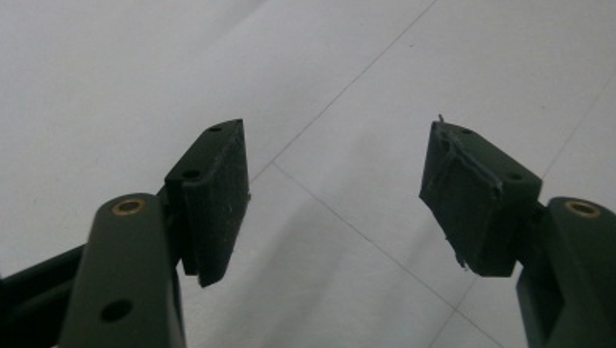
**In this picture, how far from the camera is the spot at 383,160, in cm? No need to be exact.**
It's about 15 cm away.

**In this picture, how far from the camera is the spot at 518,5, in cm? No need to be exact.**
It's about 18 cm away.

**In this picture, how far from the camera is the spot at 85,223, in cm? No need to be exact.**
It's about 15 cm away.

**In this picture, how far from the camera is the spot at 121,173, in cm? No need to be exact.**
It's about 16 cm away.

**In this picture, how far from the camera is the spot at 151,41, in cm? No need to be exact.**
It's about 19 cm away.

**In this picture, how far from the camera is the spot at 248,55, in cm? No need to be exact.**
It's about 18 cm away.

